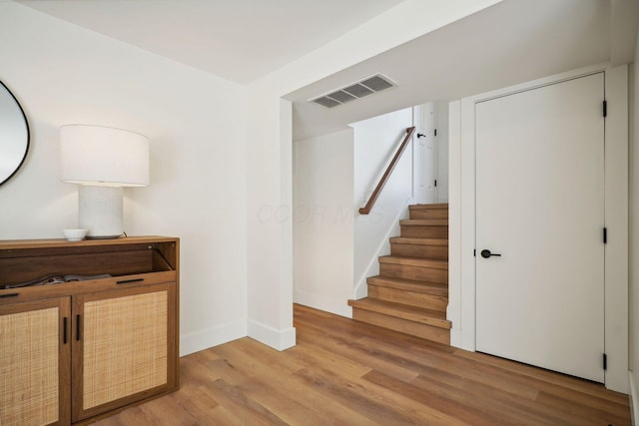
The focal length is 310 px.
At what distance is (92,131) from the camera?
67.6 inches

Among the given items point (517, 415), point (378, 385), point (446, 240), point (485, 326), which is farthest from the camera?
point (446, 240)

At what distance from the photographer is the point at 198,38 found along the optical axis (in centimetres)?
220

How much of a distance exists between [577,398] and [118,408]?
8.99ft

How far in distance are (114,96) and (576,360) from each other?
3715 mm

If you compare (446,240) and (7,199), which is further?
(446,240)

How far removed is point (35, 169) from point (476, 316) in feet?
10.9

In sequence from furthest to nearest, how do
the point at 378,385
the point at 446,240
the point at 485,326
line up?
the point at 446,240
the point at 485,326
the point at 378,385

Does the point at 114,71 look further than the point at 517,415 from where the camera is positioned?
Yes

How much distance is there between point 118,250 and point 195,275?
2.15 ft

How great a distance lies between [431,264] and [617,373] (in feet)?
5.18

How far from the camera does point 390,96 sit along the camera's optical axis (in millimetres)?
2561

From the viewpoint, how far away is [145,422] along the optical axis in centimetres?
170

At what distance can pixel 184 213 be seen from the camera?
8.39ft

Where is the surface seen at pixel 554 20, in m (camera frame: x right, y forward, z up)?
(1.20, 1.58, 0.98)

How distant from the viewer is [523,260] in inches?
92.4

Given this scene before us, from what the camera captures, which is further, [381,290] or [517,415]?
[381,290]

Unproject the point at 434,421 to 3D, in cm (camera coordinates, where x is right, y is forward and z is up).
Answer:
(63, 169, -114)

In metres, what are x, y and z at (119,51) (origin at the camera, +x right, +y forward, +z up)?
(-1.44, 2.23, 1.16)

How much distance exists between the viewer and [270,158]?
9.01ft

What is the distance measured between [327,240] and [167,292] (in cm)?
211

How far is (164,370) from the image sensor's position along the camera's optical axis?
6.43ft

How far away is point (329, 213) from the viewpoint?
3.78 meters
